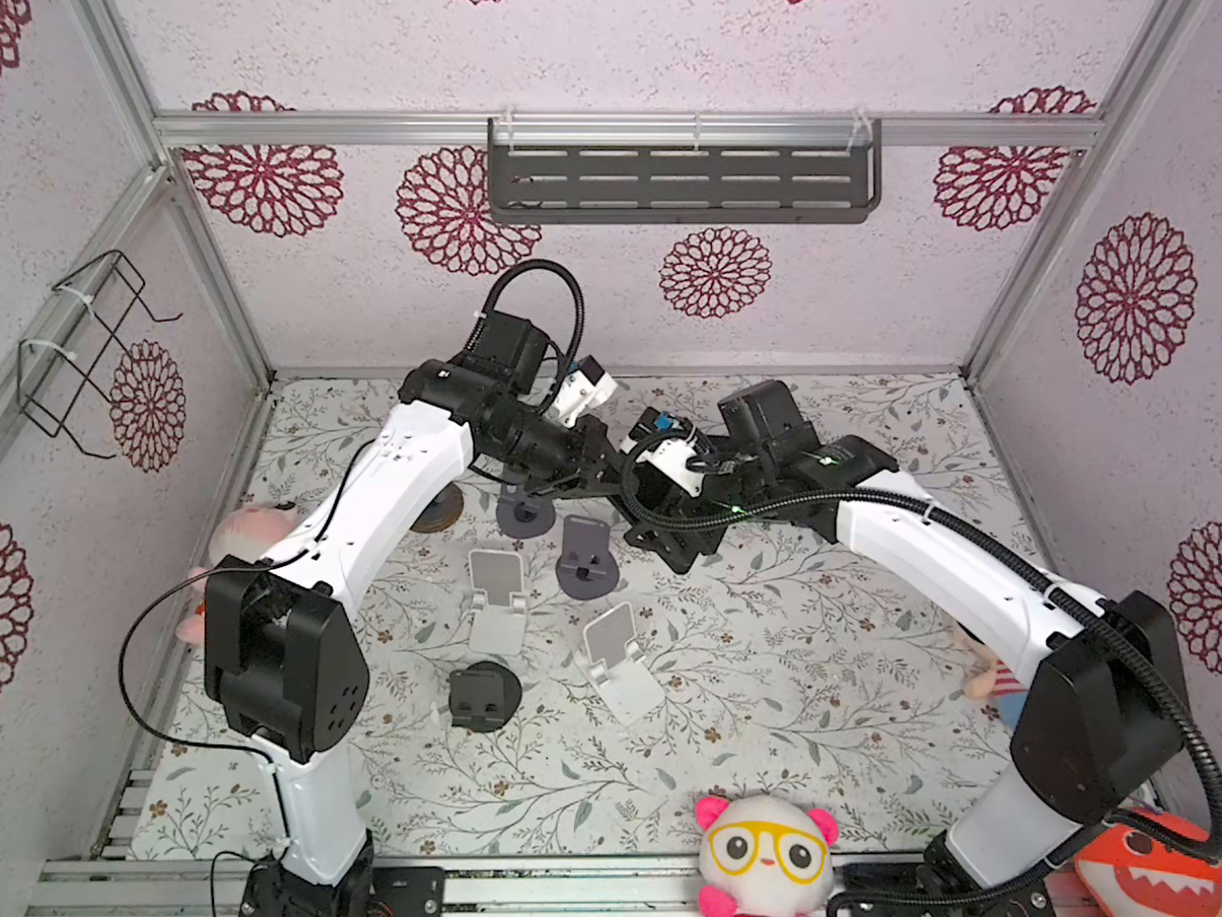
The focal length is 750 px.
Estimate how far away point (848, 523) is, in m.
0.59
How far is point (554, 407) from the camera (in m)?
0.76
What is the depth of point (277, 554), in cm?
49.8
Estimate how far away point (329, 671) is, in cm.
48.1
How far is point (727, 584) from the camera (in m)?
0.99
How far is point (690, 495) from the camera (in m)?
0.73
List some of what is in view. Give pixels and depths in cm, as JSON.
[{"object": "white phone stand", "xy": [621, 668], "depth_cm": 89.9}, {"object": "silver phone stand", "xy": [497, 579], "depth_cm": 91.4}, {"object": "black round phone stand", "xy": [486, 699], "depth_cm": 84.6}]
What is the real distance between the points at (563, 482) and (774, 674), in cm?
39.7
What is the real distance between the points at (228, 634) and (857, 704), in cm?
70.8
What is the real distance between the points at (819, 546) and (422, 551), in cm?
54.3
